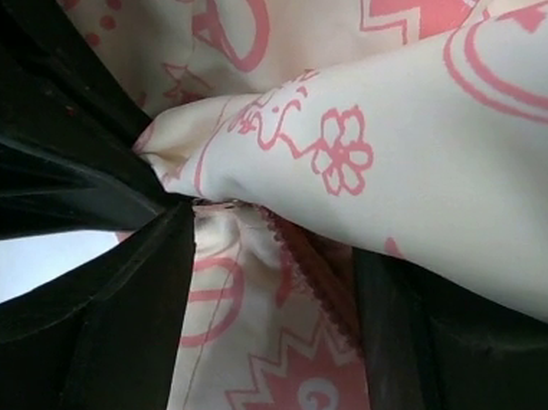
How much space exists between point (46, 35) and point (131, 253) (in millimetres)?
52

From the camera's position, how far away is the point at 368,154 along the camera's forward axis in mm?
88

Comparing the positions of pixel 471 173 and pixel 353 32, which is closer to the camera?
pixel 471 173

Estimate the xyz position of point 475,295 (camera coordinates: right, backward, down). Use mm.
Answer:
(31, -87, 14)

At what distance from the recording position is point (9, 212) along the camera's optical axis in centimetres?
15.0

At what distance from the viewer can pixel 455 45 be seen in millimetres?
75

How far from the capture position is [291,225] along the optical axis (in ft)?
0.51

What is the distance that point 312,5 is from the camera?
12.6cm

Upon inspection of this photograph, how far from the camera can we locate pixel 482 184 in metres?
0.07

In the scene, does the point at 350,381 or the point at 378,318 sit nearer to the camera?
the point at 378,318

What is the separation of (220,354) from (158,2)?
0.09 metres

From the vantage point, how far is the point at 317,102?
0.10 metres

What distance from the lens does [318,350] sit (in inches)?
5.65

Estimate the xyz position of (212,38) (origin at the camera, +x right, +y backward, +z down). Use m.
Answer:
(-0.015, -0.137, -0.041)

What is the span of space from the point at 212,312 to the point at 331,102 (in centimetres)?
7.9

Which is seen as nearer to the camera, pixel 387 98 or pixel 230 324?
pixel 387 98

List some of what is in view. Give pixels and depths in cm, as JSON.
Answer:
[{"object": "pink zipper teeth", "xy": [309, 272], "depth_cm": 15.2}]

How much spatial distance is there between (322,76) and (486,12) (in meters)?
0.04
